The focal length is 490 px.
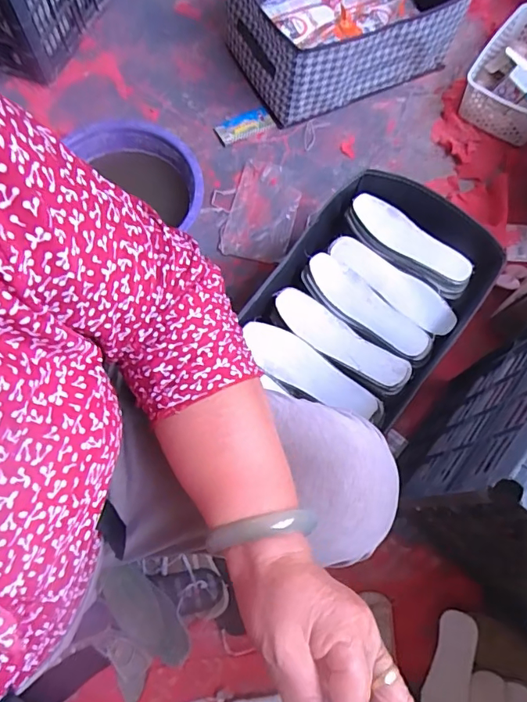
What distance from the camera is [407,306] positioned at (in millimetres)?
790

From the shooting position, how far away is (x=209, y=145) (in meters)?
1.041

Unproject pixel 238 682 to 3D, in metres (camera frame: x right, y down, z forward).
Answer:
(-0.037, 0.487, 0.715)

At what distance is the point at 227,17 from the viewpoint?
108.2 cm

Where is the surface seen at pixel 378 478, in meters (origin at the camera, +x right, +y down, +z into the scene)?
(0.089, 0.099, 0.378)

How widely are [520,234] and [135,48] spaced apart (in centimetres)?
101.5

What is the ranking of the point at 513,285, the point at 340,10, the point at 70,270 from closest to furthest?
the point at 70,270
the point at 513,285
the point at 340,10

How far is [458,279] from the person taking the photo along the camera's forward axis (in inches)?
30.68

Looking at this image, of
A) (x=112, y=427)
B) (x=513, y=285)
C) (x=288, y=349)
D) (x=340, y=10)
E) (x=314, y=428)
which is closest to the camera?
(x=112, y=427)

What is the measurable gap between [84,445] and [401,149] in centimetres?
97.6

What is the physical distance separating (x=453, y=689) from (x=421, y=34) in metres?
1.141

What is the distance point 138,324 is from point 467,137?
995 mm

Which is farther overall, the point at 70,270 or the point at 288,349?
the point at 288,349

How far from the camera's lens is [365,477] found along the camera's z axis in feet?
1.207

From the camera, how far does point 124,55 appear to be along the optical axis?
1193 millimetres

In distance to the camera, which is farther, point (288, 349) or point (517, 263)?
point (517, 263)

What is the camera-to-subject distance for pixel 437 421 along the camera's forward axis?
2.529 feet

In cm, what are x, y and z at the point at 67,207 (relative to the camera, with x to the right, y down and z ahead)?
(-10.3, -7.6, 25.7)

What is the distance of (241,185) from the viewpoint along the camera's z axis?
1.006 m

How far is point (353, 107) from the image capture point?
108.0 cm

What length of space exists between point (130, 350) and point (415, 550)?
62.9cm

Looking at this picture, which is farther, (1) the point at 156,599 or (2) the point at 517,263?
(2) the point at 517,263

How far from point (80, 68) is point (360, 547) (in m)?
1.202
